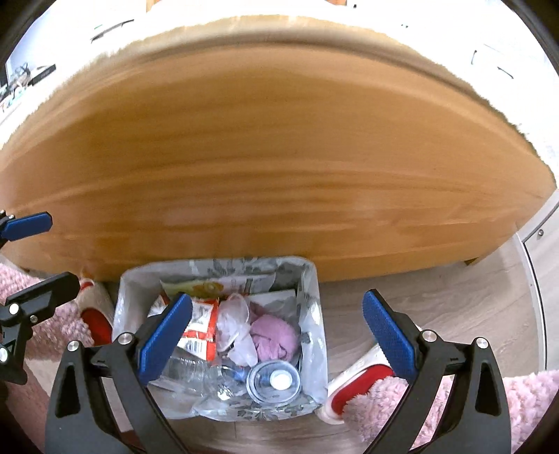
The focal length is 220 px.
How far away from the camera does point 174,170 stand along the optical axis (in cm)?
14.7

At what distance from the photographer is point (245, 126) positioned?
0.12 metres

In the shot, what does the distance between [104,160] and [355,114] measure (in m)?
0.19

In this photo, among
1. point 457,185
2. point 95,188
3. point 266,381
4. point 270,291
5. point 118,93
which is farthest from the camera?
point 270,291

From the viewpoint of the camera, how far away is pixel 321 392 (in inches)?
7.29

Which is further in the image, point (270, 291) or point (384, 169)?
point (270, 291)

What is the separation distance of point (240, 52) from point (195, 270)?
9.99 inches

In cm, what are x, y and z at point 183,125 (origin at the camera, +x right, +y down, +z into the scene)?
(-6.1, -6.8, 11.7)

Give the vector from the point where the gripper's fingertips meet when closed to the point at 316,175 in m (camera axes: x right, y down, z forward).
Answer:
(0.029, -0.080, 0.033)

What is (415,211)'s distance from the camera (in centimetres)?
20.8

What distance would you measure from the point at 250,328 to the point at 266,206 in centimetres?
17.1

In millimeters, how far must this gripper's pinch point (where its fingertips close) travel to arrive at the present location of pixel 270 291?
217

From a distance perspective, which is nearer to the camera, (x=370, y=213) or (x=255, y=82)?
(x=255, y=82)

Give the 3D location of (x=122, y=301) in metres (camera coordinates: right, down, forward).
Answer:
(-0.215, 0.096, 0.229)

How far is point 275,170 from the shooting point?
0.514ft

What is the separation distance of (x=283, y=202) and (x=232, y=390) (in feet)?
0.78

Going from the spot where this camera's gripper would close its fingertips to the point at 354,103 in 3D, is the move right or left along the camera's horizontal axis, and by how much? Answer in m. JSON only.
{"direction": "right", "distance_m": 0.046}

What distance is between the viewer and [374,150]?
0.14 m

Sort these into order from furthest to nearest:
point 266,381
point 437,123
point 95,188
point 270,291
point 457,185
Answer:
point 270,291
point 266,381
point 457,185
point 95,188
point 437,123

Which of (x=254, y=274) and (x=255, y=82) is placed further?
(x=254, y=274)

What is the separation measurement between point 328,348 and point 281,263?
0.24 metres

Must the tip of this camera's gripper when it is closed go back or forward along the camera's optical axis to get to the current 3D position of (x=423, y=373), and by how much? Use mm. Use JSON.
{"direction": "back", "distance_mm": 84}

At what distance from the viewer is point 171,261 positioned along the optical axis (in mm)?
266

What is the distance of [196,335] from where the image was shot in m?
0.25

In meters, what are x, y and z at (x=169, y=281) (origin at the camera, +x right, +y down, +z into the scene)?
(-0.162, 0.074, 0.286)

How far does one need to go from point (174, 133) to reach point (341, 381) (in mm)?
444

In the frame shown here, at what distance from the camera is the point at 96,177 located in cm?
13.6
